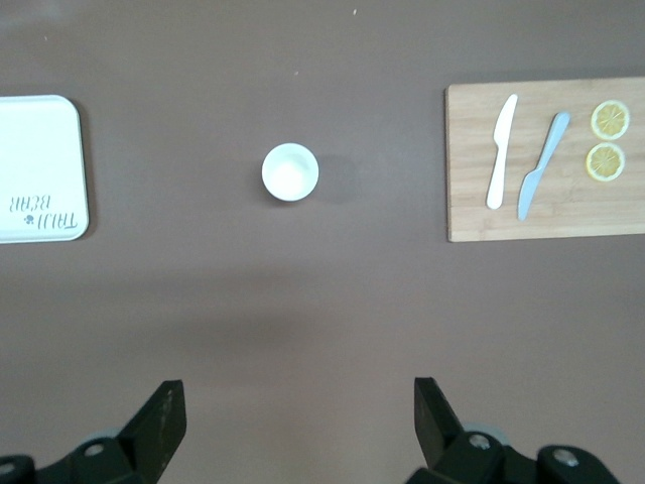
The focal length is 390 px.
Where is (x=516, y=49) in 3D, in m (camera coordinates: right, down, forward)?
(0.294, -0.298, 0.594)

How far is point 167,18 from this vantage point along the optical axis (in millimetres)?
586

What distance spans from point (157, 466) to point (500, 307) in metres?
0.604

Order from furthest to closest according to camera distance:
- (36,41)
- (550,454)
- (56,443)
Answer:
(56,443)
(36,41)
(550,454)

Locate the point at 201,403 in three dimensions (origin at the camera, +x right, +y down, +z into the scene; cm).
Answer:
(-20.3, 26.2, 63.6)

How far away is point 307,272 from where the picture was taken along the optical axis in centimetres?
62.0

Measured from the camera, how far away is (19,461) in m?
0.099

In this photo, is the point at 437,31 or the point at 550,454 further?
the point at 437,31

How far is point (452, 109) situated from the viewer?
592 mm

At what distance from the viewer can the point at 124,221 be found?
2.004ft

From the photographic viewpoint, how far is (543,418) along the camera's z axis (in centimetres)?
64.3

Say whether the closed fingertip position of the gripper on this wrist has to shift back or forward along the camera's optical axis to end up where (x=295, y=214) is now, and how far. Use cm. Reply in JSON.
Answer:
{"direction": "forward", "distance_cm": 44.9}

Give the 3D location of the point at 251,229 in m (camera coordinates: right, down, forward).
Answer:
(-0.115, -0.022, 0.614)

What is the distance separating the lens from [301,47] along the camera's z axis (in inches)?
23.30

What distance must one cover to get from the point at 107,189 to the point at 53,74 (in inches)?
7.47

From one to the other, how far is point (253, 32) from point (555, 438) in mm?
816

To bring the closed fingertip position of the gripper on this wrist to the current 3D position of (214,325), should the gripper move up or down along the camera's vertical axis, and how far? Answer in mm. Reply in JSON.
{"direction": "down", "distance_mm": 71}

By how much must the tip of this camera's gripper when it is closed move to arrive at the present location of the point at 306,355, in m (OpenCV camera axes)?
(-0.018, 0.121, 0.467)

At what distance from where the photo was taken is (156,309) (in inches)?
24.51

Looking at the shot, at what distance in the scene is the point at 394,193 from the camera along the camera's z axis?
0.611 metres

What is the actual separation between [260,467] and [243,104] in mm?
589

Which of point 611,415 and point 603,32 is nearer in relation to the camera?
point 603,32

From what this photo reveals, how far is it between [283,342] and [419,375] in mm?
228

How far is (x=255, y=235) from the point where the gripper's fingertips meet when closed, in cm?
46.7

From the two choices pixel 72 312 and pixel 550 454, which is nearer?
pixel 550 454

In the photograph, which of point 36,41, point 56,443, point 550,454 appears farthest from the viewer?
point 56,443

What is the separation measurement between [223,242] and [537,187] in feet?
1.632
